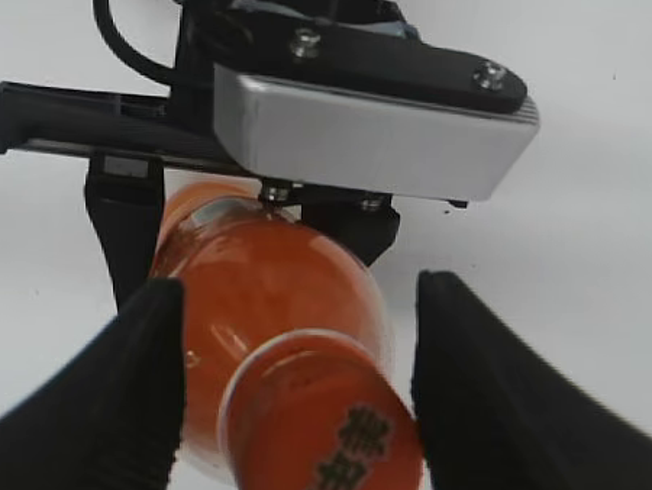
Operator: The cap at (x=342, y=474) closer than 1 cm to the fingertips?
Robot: no
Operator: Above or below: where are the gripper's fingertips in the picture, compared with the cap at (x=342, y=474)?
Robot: above
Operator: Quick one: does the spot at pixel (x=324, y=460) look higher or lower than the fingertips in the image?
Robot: lower
